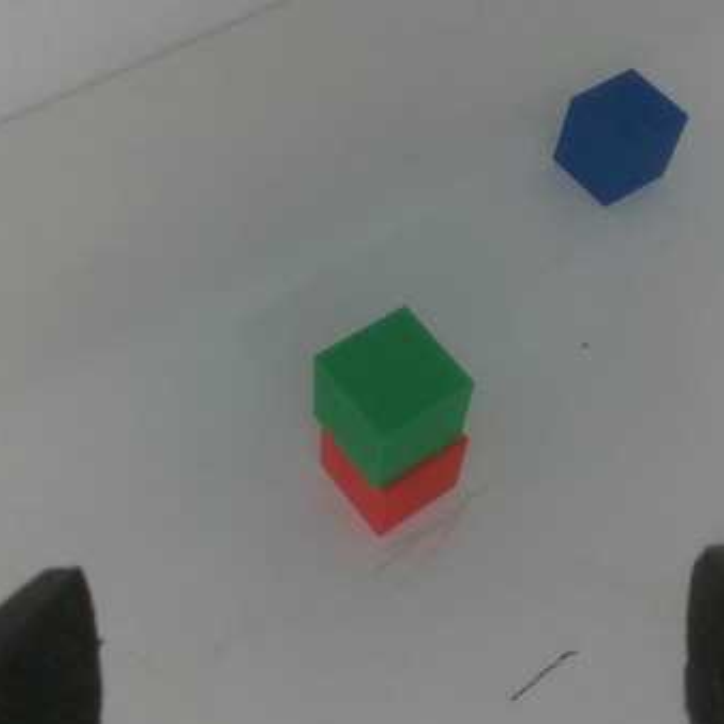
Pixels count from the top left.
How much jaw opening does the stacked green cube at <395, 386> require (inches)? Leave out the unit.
2.6

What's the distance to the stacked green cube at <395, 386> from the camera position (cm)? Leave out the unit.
40.6

